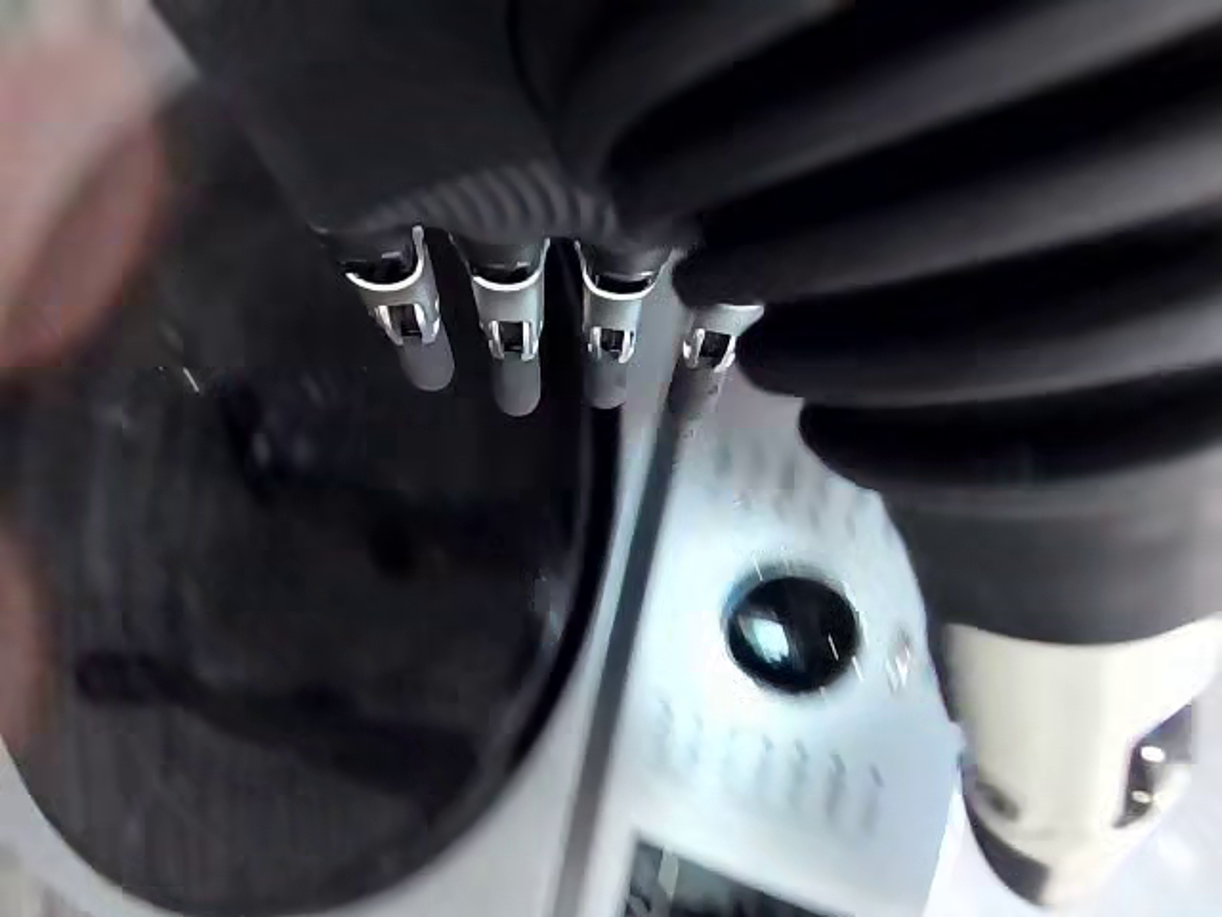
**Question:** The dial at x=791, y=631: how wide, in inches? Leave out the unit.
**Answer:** 1.7

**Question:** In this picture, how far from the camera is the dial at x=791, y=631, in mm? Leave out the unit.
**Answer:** 195

